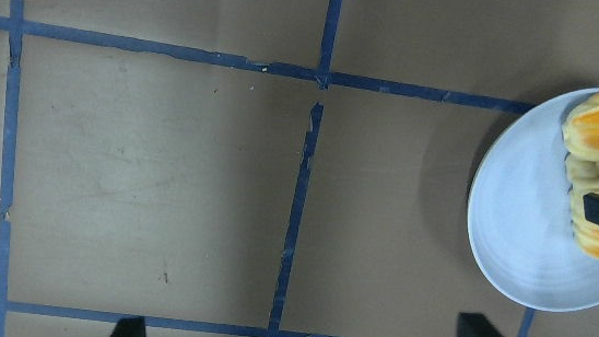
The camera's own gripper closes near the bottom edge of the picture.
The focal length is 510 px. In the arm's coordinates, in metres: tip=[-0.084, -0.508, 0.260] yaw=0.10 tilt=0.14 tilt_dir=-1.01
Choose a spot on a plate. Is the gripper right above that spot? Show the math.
Plate: at (528, 253)
Going straight down, the gripper lands at: (251, 140)
Gap right in the image: about 0.249 m
Gap up in the image: about -0.111 m
Image right, in the arm's axes = (cos(yaw), sin(yaw)) = (cos(0.10), sin(0.10)) = (0.995, 0.100)
Image up, in the arm's axes = (-sin(yaw), cos(yaw)) = (-0.100, 0.995)
Move = gap right * image right + gap up * image up = 0.249 * (0.995, 0.100) + (-0.111) * (-0.100, 0.995) = (0.259, -0.086) m
Target = tip + move = (-0.084, -0.508) + (0.259, -0.086) = (0.175, -0.594) m
Length of the move = sqrt(0.259^2 + (-0.086)^2) = 0.273 m
Lined up (within 0.02 m)? 0.273 >= 0.02, so no
